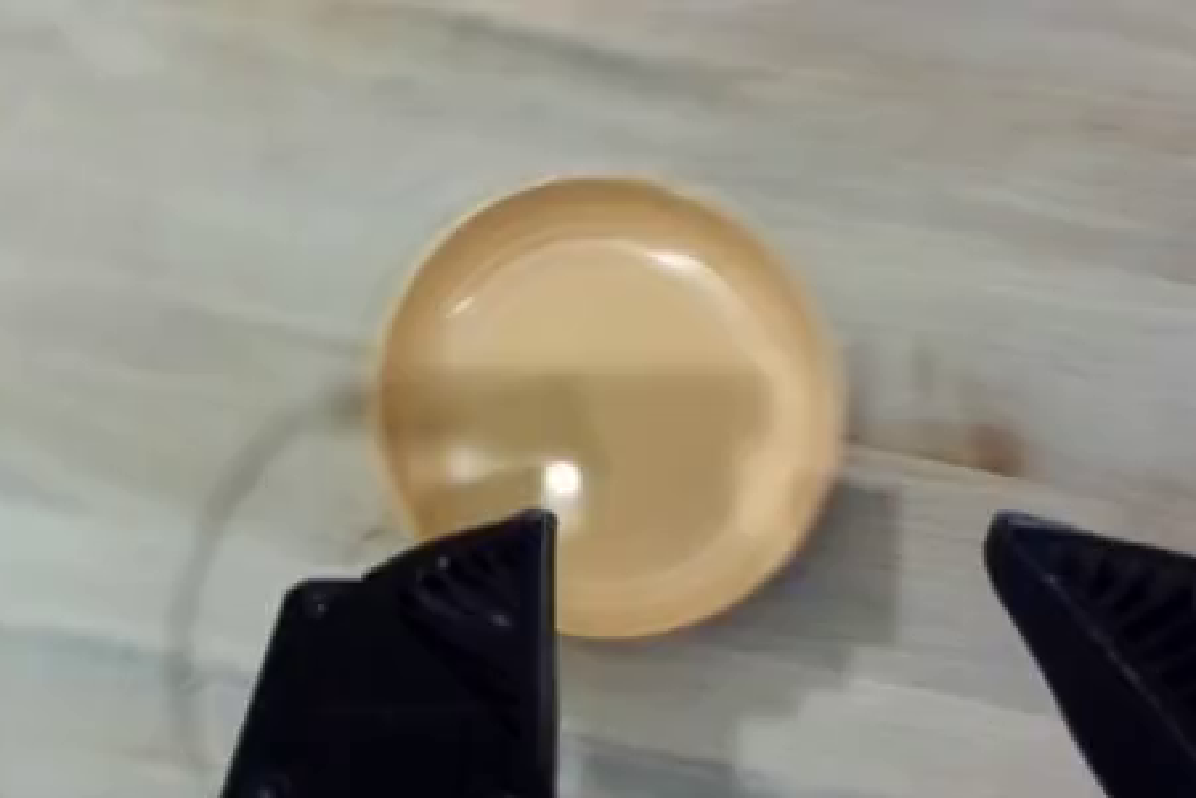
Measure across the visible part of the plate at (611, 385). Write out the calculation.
Physical span ≈ 18.8 cm
Edge pixels: (415, 271), (805, 531)
Span in pixels = √((805 − 415)² + (531 − 271)²) = 469 px
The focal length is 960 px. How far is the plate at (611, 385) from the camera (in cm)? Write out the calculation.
Depth = focal length × physical span / span in pixels = 960 × 18.8 / 469 = 38.5 cm
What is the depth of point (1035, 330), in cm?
39.3
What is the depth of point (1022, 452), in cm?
39.2
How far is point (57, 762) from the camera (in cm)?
38.3
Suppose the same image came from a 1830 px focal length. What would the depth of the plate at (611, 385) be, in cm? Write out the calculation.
Depth = focal length × physical span / span in pixels = 1830 × 18.8 / 469 = 73.4 cm
